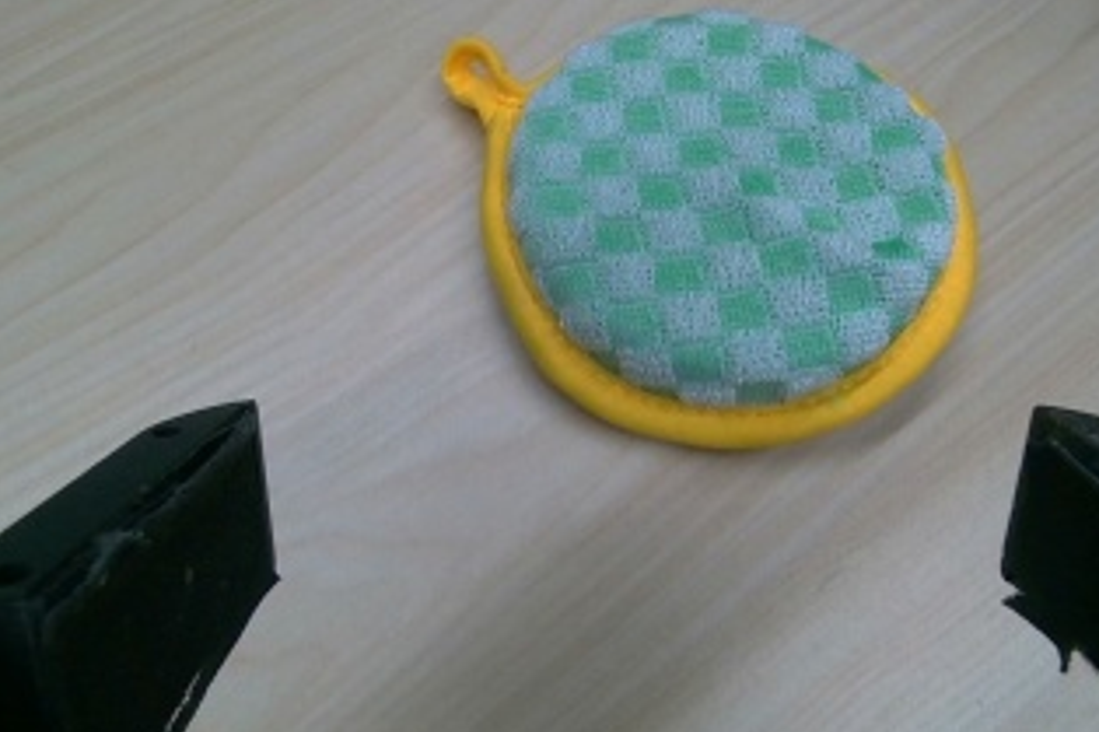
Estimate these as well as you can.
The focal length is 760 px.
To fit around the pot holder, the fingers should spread 0.116 meters.
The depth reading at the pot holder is 0.176 meters.
